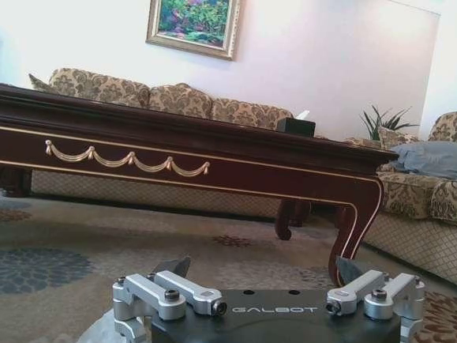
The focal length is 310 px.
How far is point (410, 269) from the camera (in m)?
1.477
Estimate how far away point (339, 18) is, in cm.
312.5
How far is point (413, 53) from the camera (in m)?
3.336
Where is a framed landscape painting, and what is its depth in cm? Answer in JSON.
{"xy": [200, 27], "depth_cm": 285.8}
